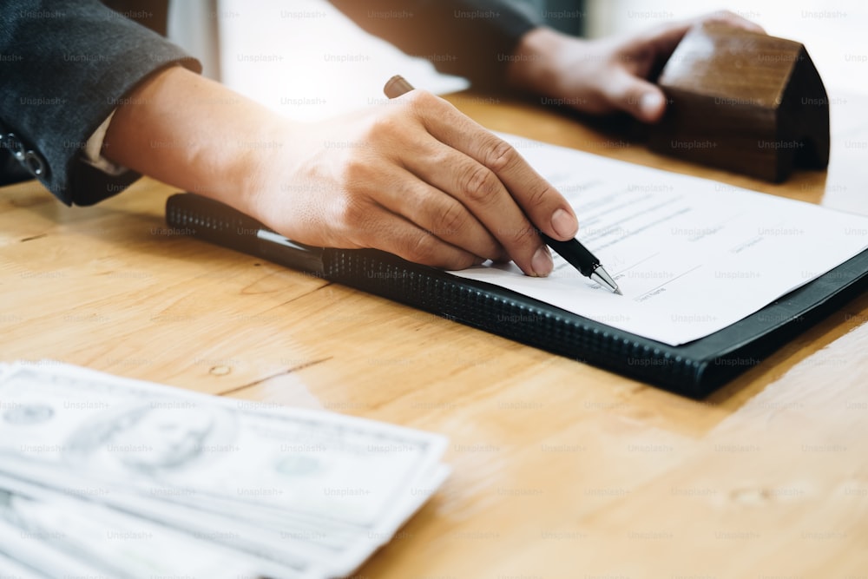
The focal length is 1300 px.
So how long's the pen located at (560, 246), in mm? Approximately 130 millimetres
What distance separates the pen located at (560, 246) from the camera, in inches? Approximately 21.2 inches
